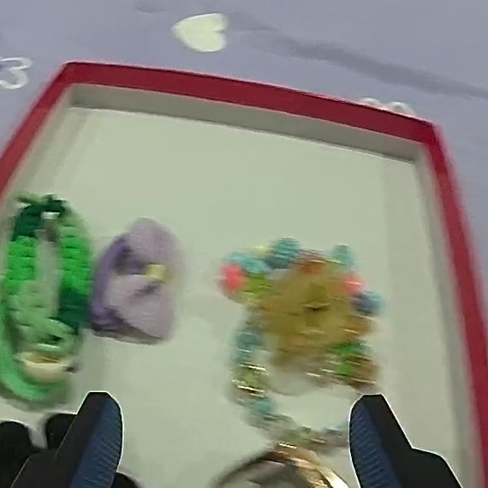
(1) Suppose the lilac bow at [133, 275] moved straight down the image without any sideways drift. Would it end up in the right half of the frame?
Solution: no
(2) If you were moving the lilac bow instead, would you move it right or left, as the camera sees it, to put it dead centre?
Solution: right
